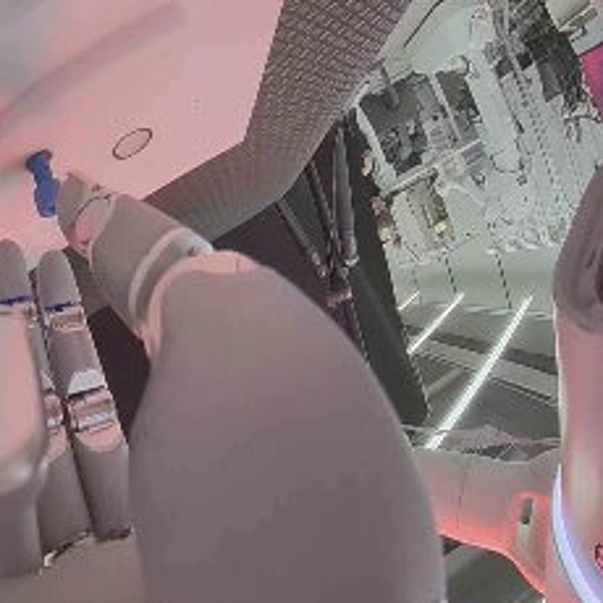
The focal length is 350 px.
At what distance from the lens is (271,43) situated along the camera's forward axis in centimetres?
16.6

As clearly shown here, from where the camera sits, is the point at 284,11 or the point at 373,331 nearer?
the point at 284,11

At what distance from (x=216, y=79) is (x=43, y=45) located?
0.329ft

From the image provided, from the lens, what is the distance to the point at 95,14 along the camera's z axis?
77 mm

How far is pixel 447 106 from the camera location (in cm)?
292.7

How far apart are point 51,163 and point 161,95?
5.6 centimetres

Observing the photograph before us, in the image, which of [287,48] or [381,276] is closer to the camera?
[287,48]

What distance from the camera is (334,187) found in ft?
2.284

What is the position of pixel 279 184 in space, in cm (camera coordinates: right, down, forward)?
(-2.9, -13.9, 52.8)

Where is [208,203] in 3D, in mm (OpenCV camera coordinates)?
(-103, -91, 390)

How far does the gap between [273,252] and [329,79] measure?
1.530 ft

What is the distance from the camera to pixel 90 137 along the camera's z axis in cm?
12.6

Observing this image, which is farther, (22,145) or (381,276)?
(381,276)

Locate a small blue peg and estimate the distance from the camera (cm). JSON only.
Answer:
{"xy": [43, 182], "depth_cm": 10.5}

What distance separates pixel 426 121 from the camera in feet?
10.412

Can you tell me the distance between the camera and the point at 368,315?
4.976 ft

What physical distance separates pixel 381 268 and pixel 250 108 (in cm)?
143.2

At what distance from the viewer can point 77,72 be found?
0.089 meters
